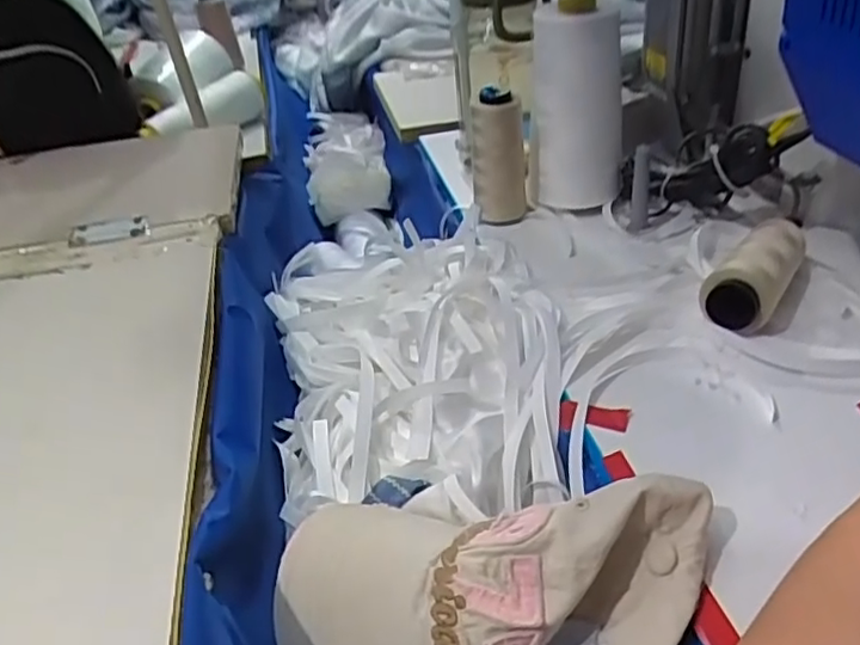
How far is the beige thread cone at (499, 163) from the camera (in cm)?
63.9
